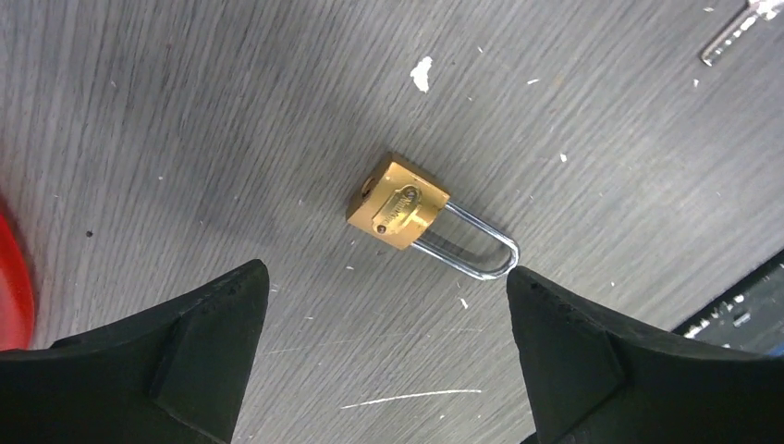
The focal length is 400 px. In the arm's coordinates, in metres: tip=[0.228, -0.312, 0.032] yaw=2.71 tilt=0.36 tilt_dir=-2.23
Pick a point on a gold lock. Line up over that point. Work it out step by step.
Gold lock: pixel (396, 205)
Going straight down, the gripper lands at: (382, 246)
Offset right in the image ≈ 0.005 m
Offset up in the image ≈ 0.025 m
Image right, in the arm's axes = (cos(yaw), sin(yaw)) = (cos(2.71), sin(2.71)) = (-0.908, 0.418)
Image up, in the arm's axes = (-sin(yaw), cos(yaw)) = (-0.418, -0.908)
Move = offset right · image right + offset up · image up = 0.005 · (-0.908, 0.418) + 0.025 · (-0.418, -0.908) = (-0.015, -0.021) m
New position = tip + move = (0.228, -0.312) + (-0.015, -0.021) = (0.213, -0.333) m
Length of the move = √((-0.015)² + (-0.021)²) = 0.026 m
Already lined up (within 0.02 m)? 0.026 ≥ 0.02, so no
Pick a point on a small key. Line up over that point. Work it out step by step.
Small key: pixel (714, 51)
Going straight down, the gripper lands at: (382, 246)
Offset right in the image ≈ 0.112 m
Offset up in the image ≈ 0.075 m
Image right, in the arm's axes = (cos(yaw), sin(yaw)) = (cos(2.71), sin(2.71)) = (-0.908, 0.418)
Image up, in the arm's axes = (-sin(yaw), cos(yaw)) = (-0.418, -0.908)
Move = offset right · image right + offset up · image up = 0.112 · (-0.908, 0.418) + 0.075 · (-0.418, -0.908) = (-0.133, -0.021) m
New position = tip + move = (0.228, -0.312) + (-0.133, -0.021) = (0.095, -0.333) m
Length of the move = √((-0.133)² + (-0.021)²) = 0.135 m
Already lined up (within 0.02 m)? 0.135 ≥ 0.02, so no
